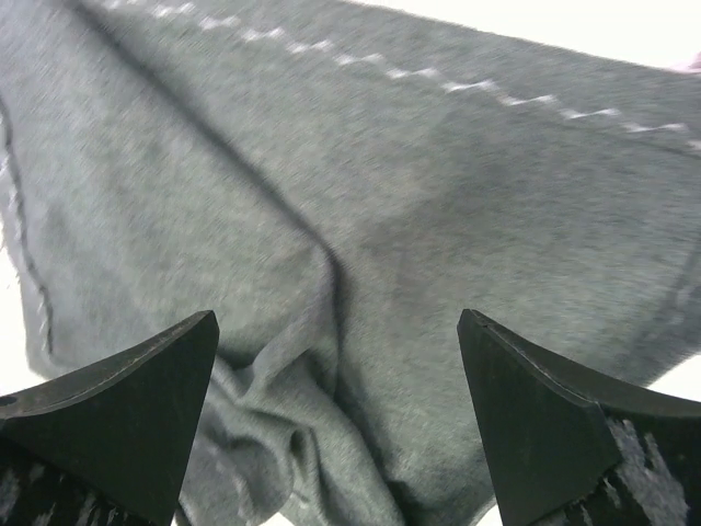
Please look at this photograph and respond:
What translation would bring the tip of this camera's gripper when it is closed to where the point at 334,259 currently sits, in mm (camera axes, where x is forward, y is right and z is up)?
(69, -3, 23)

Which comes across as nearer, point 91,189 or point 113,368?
point 113,368

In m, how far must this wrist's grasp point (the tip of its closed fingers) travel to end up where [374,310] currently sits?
0.074

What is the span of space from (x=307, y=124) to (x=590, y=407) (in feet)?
0.542

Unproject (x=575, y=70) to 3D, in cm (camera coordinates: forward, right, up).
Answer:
(15.7, 8.2, 7.2)

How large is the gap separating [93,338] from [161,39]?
0.672 feet

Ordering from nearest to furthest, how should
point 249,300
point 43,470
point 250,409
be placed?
point 43,470, point 250,409, point 249,300

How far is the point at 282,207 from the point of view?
0.216 metres

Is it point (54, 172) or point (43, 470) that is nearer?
point (43, 470)

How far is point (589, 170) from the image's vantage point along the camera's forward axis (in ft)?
0.552

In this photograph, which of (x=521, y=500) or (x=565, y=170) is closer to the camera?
(x=521, y=500)

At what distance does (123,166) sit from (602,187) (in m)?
0.214

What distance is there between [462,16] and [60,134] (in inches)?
7.69

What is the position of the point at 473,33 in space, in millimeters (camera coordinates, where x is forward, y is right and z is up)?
(163, 46, 89)

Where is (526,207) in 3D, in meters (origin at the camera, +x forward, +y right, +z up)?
(0.180, 0.073, 0.024)

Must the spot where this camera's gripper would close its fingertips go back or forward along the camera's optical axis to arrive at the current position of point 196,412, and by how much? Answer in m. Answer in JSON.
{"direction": "back", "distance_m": 0.018}

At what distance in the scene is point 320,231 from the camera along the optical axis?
0.214m

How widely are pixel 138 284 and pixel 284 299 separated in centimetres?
7.9

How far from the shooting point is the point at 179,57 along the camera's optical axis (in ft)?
0.664

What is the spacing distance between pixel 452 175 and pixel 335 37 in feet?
0.249

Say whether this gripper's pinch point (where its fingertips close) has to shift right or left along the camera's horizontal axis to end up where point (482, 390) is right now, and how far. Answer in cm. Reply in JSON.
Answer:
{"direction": "right", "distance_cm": 4.3}

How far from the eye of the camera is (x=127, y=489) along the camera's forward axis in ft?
0.300

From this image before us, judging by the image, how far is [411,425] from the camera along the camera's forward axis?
24.0 cm

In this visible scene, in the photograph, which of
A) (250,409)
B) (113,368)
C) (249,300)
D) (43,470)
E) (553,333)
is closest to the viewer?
(43,470)

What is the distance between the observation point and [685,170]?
0.158 metres

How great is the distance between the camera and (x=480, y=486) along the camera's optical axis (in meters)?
0.239

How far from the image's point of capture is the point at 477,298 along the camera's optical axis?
0.202 metres
